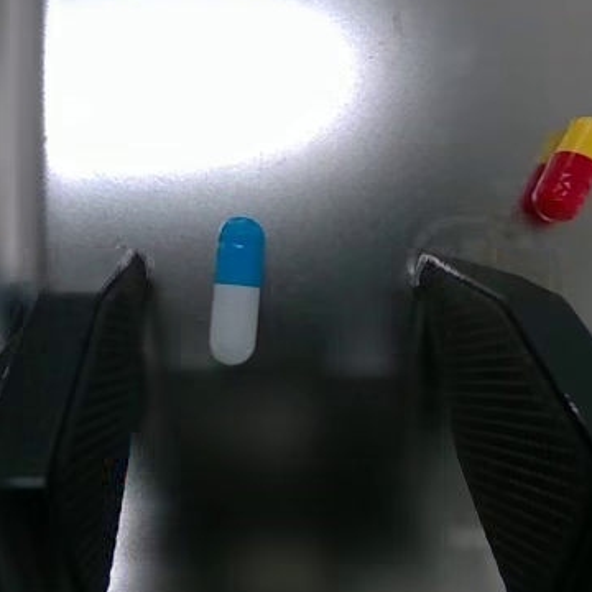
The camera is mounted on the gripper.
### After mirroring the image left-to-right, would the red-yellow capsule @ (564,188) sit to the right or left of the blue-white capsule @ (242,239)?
Left.

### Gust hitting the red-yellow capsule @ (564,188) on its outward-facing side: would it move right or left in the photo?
Left.

